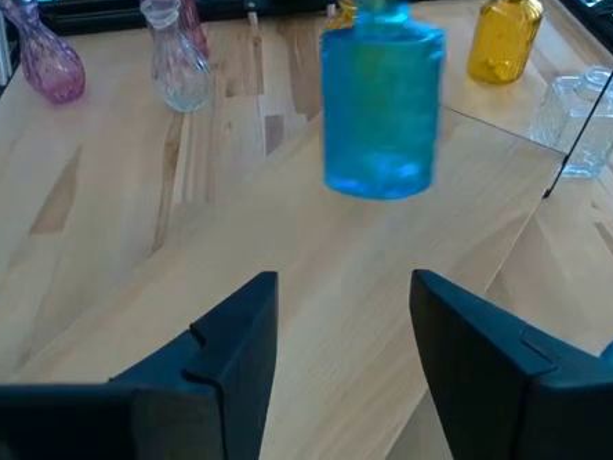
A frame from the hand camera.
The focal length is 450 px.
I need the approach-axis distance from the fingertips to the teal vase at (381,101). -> 5.2 inches.
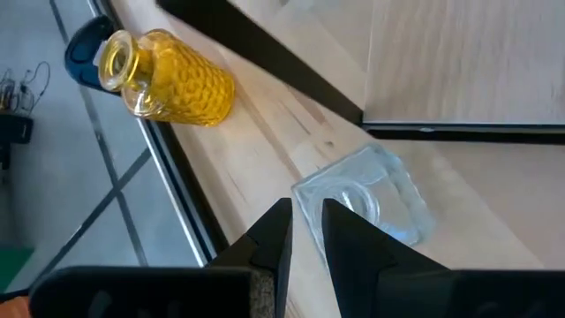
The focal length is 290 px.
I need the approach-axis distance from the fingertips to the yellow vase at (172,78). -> 5.1 inches.
